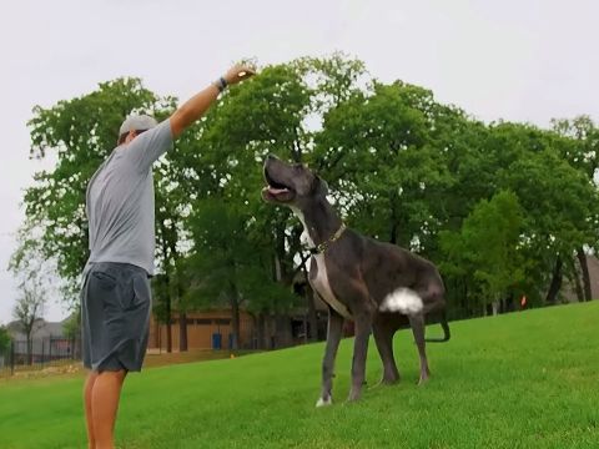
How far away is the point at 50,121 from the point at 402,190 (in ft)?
67.8

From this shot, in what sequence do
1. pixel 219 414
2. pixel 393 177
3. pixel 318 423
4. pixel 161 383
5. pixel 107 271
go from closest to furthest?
pixel 107 271
pixel 318 423
pixel 219 414
pixel 161 383
pixel 393 177

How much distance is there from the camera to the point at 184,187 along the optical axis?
45.6 metres

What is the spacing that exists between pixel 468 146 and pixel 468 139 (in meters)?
0.64

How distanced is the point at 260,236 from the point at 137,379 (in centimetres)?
2387

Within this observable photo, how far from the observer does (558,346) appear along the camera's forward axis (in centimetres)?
1090

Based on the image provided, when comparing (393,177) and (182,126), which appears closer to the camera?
(182,126)

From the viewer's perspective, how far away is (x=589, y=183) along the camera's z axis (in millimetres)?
43477

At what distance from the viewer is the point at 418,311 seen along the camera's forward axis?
326 inches

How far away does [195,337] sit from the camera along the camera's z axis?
6327cm

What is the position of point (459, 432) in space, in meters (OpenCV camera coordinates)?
(1.13, 1.46, 5.41)

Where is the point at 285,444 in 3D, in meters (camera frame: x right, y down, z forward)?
(-0.11, 1.72, 6.03)

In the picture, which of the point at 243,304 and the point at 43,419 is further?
the point at 243,304

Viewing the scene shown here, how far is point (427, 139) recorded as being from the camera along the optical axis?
40.0m

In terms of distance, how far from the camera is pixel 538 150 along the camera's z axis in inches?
1784

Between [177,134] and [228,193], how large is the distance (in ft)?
117

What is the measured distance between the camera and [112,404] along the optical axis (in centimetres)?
491

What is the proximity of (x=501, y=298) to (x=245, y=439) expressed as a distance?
129 feet

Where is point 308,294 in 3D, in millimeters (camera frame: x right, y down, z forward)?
(475, 3575, 39028)

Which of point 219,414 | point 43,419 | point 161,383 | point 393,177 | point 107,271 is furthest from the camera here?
point 393,177

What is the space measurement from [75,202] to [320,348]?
82.9 feet

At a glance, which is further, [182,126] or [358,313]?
[358,313]

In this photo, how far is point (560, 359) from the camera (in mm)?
9054
